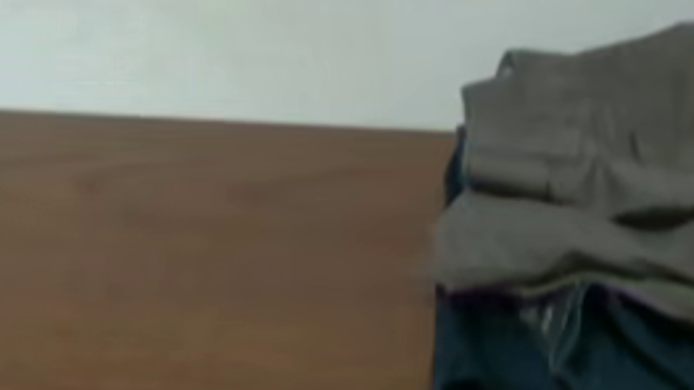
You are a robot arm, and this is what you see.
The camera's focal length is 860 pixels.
Point [236, 156] lies at roughly 60 cm from the camera.
Between point [581, 254] and point [320, 359], the one more in the foreground is point [581, 254].
Between point [481, 156] and point [56, 230], the distance is 28 cm.
Looking at point [481, 156] and point [125, 148], the camera sits closer to point [481, 156].
